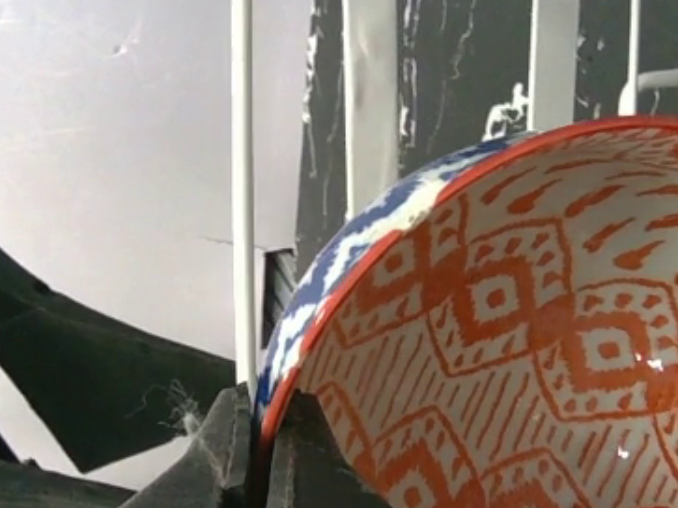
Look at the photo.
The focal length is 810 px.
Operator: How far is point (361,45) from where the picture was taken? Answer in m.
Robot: 0.206m
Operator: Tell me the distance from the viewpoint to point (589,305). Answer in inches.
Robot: 6.8in
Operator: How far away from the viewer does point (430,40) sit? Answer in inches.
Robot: 15.7in
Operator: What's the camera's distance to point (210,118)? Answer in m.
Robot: 0.601m
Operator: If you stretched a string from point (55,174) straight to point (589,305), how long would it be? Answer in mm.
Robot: 487mm
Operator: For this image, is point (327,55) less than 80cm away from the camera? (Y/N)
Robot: Y
